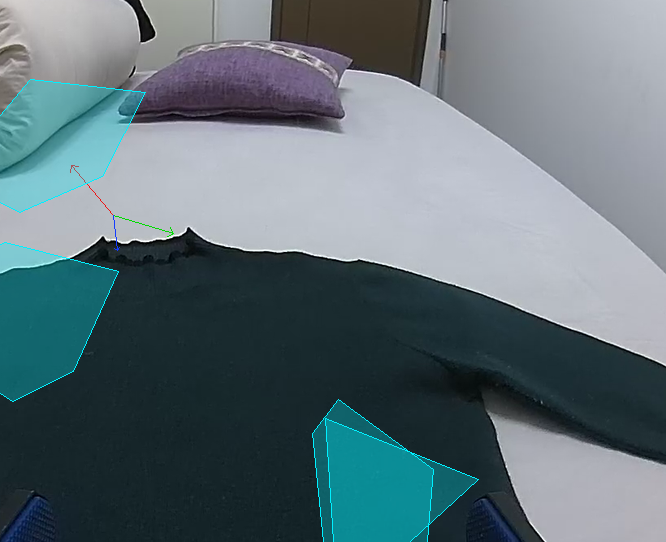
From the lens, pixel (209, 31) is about 201 centimetres away.
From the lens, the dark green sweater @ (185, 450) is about 28 centimetres away.
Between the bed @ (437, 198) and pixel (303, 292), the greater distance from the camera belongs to the bed @ (437, 198).
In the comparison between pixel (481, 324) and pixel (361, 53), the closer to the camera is pixel (481, 324).
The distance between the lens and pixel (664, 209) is 129 centimetres.
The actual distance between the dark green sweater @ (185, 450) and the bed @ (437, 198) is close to 49 centimetres.
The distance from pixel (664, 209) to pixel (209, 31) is 189 centimetres.
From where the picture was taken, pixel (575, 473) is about 30 centimetres away.
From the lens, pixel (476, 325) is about 42 centimetres away.
